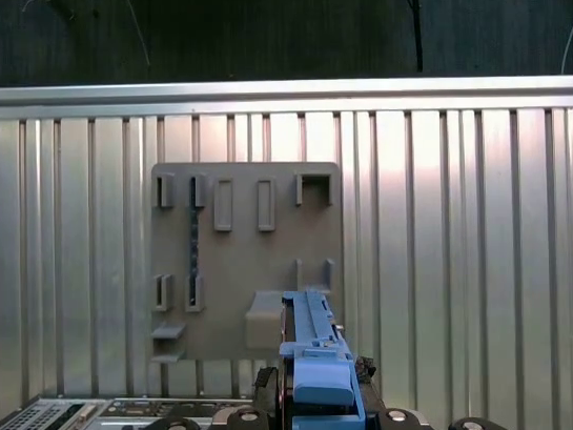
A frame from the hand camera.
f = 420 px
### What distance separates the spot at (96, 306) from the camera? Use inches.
18.3 inches

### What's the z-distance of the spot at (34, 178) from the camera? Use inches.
18.4 inches

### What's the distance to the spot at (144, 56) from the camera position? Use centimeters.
130.1 centimeters

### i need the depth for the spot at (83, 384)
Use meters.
0.465 meters

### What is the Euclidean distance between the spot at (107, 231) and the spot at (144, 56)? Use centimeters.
101.4 centimeters

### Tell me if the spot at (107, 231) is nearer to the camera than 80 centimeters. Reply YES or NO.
YES

